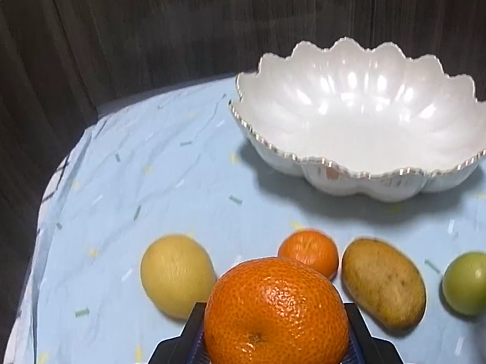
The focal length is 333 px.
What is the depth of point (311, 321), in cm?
9.0
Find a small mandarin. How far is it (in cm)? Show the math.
Location: (308, 250)
Edge pixels: (286, 238), (338, 261)
Apparent size = sqrt((338 - 286)**2 + (261 - 238)**2) = 57 px
Actual size ~ 4.1 cm
Depth = focal length * actual size / apparent size = 333 * 4.1 / 57 = 24.0 cm
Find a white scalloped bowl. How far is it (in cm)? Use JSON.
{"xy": [458, 124], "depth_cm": 33.0}
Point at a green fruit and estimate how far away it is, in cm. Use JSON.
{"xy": [472, 284], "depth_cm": 19.7}
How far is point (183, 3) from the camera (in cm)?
47.4
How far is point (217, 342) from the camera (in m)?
0.093
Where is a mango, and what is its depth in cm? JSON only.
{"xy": [384, 284], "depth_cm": 21.2}
